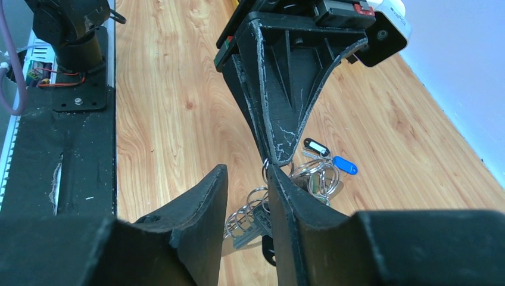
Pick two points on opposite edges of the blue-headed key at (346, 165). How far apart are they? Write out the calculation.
Physical span ≈ 5.0 cm
Endpoints: (332, 159), (358, 171)
Span in the image = √((358 − 332)² + (171 − 159)²) = 29 px
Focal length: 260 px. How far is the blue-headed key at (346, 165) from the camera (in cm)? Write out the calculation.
Distance from the camera = focal length × physical span / span in the image = 260 × 5.0 / 29 = 44.8 cm
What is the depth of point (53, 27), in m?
0.323
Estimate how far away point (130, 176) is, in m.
0.353
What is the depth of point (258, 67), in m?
0.145
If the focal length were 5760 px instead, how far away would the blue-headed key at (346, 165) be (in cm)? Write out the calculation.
Distance from the camera = focal length × physical span / span in the image = 5760 × 5.0 / 29 = 993.1 cm
